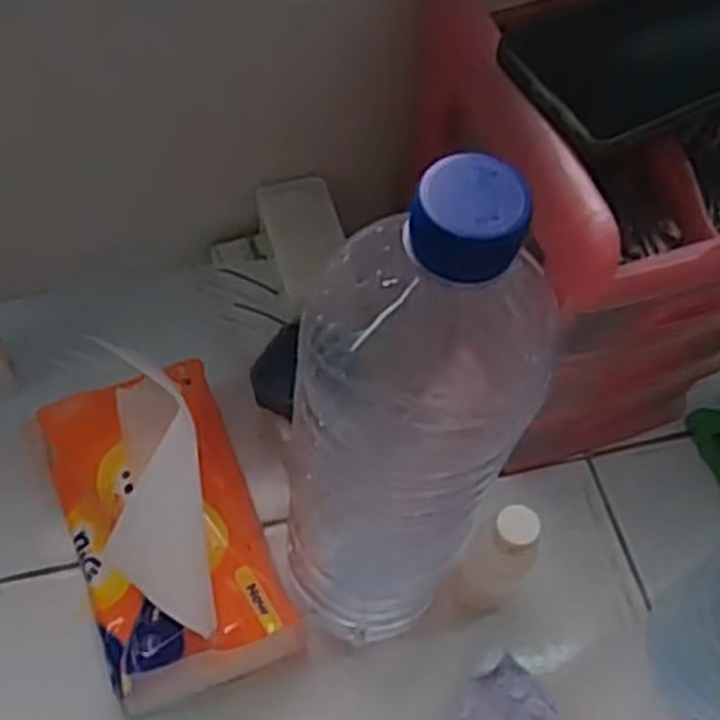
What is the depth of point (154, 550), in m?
0.42
